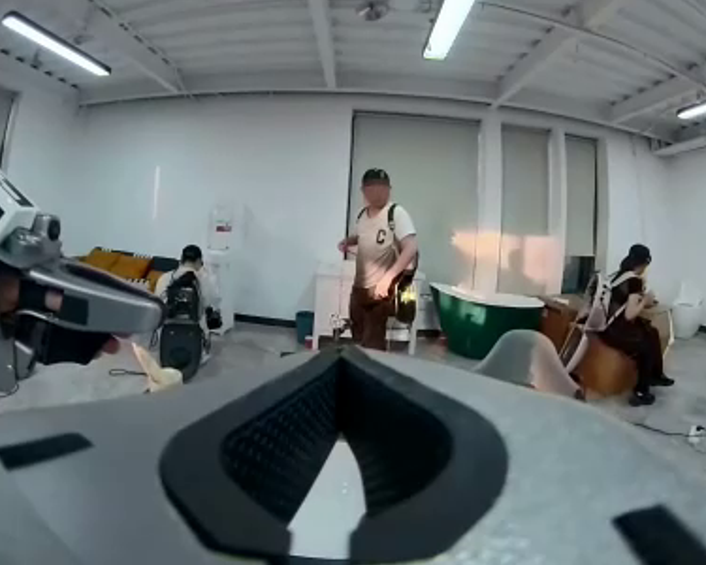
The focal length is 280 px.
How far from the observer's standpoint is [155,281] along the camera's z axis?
2929 millimetres

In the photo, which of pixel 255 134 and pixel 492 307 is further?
pixel 255 134

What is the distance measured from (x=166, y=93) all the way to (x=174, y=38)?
1166mm

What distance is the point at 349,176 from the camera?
306.5cm

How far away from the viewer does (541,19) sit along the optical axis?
1.262m

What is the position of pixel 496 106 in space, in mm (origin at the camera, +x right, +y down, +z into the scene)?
(1789, -2032, 2812)

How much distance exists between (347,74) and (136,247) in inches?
138.03

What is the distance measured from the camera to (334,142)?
298.0 centimetres

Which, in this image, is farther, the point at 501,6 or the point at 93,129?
the point at 93,129

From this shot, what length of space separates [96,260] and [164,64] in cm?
270.5

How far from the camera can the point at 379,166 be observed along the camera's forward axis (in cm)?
312.7

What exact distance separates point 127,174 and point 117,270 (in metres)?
1.332

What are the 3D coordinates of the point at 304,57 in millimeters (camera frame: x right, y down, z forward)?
(-496, -2291, 2306)

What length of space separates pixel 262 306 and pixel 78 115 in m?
4.345

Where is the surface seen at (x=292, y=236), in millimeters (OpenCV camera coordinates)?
(-690, -514, 3181)

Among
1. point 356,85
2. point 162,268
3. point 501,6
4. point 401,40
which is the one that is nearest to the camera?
point 501,6

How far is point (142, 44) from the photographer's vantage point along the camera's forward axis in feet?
5.728

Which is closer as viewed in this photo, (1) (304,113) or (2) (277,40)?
(2) (277,40)

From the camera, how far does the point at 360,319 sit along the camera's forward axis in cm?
214.6

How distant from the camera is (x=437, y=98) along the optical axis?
2866 mm

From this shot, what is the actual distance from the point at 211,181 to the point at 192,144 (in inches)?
23.37

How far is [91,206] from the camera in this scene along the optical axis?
3129mm

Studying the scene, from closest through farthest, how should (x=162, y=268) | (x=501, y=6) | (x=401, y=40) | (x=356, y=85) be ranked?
1. (x=501, y=6)
2. (x=401, y=40)
3. (x=356, y=85)
4. (x=162, y=268)
